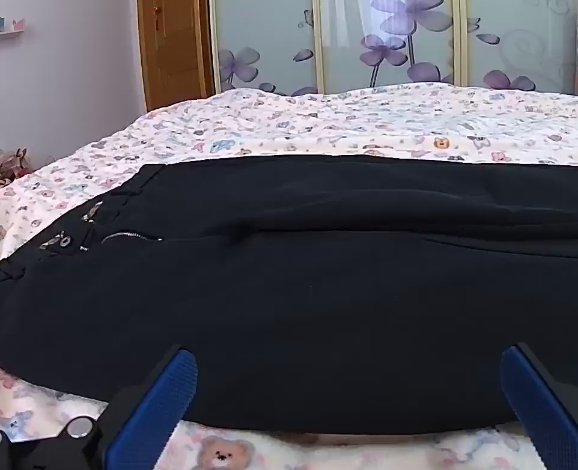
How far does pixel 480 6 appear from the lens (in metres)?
1.63

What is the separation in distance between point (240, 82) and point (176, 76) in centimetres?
91.4

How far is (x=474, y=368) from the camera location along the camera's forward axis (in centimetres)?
15.2

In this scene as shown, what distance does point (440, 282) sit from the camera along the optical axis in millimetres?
215

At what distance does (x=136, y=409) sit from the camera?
7.7cm

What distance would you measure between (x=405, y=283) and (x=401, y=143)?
0.37 metres

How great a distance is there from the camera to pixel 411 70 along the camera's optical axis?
6.379ft

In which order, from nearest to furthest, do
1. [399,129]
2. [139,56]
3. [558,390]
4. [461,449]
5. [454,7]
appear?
[558,390], [461,449], [399,129], [454,7], [139,56]

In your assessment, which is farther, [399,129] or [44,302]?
[399,129]

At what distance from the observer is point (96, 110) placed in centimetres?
262.0

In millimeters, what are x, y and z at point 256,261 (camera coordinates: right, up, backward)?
(-24, -19, -269)

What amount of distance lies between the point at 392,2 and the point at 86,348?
2256mm

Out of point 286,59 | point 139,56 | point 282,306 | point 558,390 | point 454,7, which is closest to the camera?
point 558,390

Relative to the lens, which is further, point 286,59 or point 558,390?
point 286,59

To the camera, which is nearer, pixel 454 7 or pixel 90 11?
pixel 454 7

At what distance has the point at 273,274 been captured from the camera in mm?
250

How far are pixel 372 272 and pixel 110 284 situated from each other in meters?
0.20

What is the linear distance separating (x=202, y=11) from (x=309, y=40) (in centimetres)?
79.1

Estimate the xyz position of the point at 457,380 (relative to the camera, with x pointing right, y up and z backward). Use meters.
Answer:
(0.076, -0.067, -0.148)

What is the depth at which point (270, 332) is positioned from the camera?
0.20 m

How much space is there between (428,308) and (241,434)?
123 mm

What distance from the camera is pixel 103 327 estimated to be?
0.711 ft

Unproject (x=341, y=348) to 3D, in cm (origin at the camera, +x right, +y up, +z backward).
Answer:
(2.6, -5.7, -18.0)
